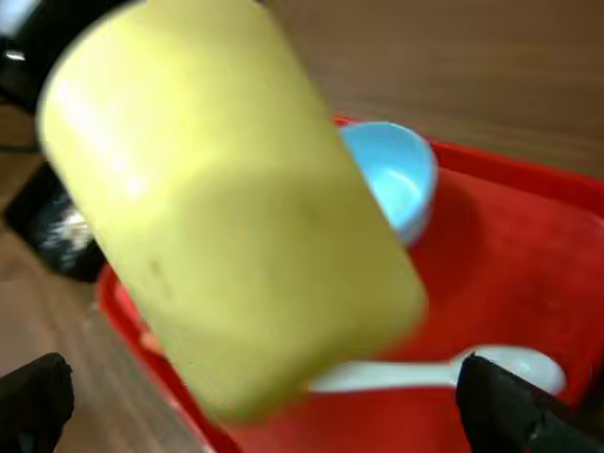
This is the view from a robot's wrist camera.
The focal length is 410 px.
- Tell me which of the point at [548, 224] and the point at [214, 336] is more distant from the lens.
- The point at [548, 224].
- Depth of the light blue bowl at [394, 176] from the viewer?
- Approximately 35.8 centimetres.
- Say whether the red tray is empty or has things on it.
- The red tray has things on it.
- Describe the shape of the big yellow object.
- Roughly cylindrical
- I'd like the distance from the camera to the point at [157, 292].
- Approximately 8.1 centimetres.
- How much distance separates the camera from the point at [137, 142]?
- Approximately 7.6 centimetres.
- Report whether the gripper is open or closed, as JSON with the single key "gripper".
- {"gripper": "open"}
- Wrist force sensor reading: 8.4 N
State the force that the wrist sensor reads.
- 8.4 N
